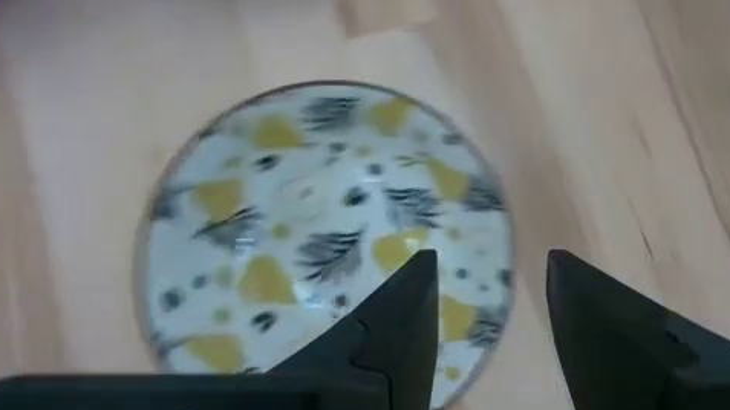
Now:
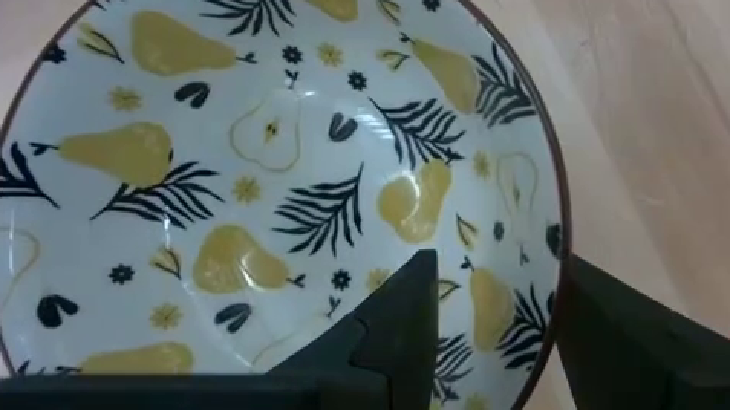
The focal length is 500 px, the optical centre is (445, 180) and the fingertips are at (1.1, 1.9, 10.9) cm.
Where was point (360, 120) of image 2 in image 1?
[371, 193]
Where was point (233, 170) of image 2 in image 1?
[275, 216]
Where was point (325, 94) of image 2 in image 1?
[350, 173]
